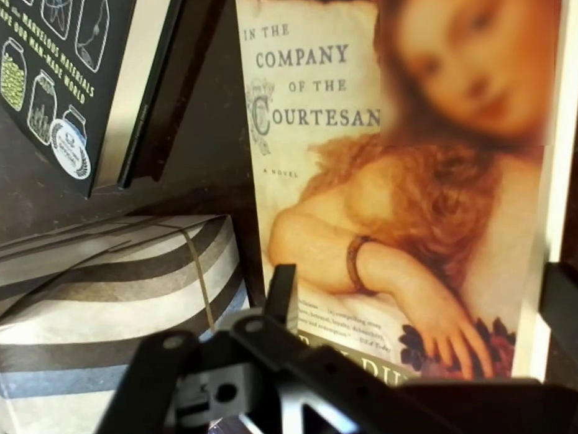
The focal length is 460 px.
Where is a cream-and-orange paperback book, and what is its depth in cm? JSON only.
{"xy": [411, 89], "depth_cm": 15.9}
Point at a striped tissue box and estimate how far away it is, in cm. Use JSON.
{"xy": [52, 301], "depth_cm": 18.5}
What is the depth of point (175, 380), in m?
0.094
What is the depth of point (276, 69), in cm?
18.8
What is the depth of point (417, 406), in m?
0.077
